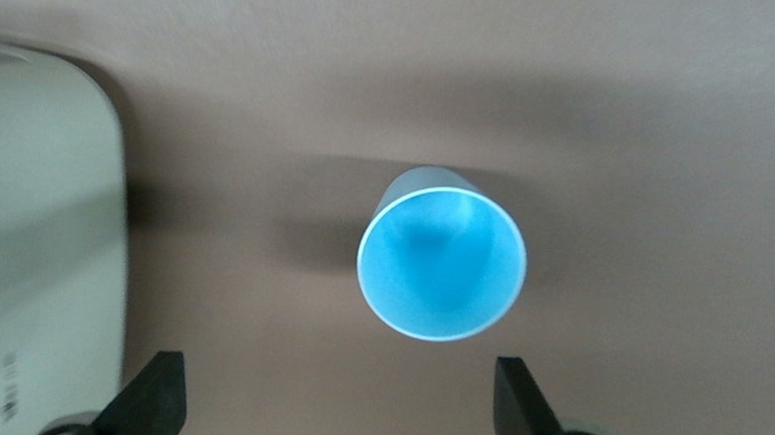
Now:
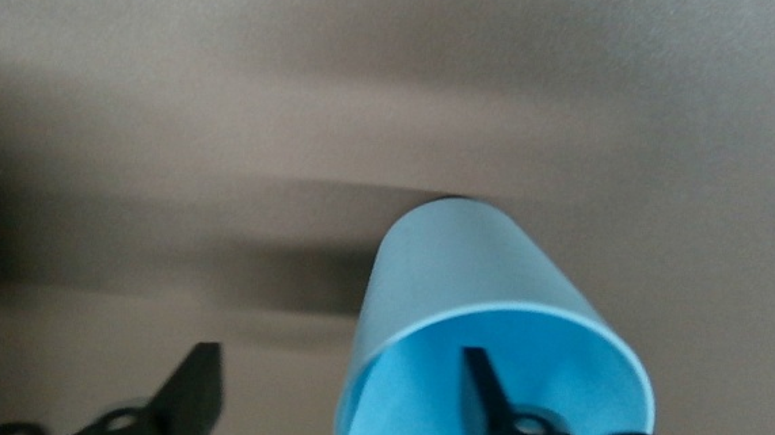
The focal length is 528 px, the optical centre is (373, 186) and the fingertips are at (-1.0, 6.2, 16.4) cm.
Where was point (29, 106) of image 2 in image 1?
[176, 111]
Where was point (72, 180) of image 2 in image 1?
[197, 157]
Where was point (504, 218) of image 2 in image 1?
[461, 178]
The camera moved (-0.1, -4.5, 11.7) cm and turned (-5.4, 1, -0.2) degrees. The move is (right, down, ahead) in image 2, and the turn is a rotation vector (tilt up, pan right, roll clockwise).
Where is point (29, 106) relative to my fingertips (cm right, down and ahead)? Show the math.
Same point in image 1: (176, 111)
Lens distortion: small
Without the rotation = (176, 111) rotated by (5.4, -1, 0.2) degrees = (162, 58)
Parallax in x = 162 - 29 = 133 px
Pixels from centre = 162 - 373 = -211 px
Depth = (focal length * move right - pixels from centre * move ahead) / parallax = (528 * (-0.1) - (-211) * 11.7) / 133 = (-52.8 - (-2468.7)) / 133 = 2415.9 / 133 = 18.2 cm
Right of the camera = (x - centre x) * depth / focal length = (29 - 373) * 18.2 / 528 = -11.9 cm
Down from the camera = (y - centre y) * depth / focal length = (106 - 186) * 18.2 / 528 = -2.8 cm
From the fingertips = (right, down, depth) - fingertips = (-11.9, -2.8, 18.2) - (-1.0, 6.2, 16.4) = (-10.9, -9.0, 1.8) cm
Between the fingers? no
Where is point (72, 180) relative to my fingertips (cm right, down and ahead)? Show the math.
Same point in image 1: (197, 157)
Lens distortion: small
Without the rotation = (197, 157) rotated by (5.4, -1, 0.2) degrees = (185, 106)
Parallax in x = 185 - 72 = 113 px
Pixels from centre = 185 - 373 = -188 px
Depth = (focal length * move right - pixels from centre * move ahead) / parallax = (528 * (-0.1) - (-188) * 11.7) / 113 = (-52.8 - (-2199.6)) / 113 = 2146.8 / 113 = 19.0 cm
Right of the camera = (x - centre x) * depth / focal length = (72 - 373) * 19.0 / 528 = -10.8 cm
Down from the camera = (y - centre y) * depth / focal length = (180 - 186) * 19.0 / 528 = -0.2 cm
From the fingertips = (right, down, depth) - fingertips = (-10.8, -0.2, 19.0) - (-1.0, 6.2, 16.4) = (-9.8, -6.4, 2.6) cm
Between the fingers? no
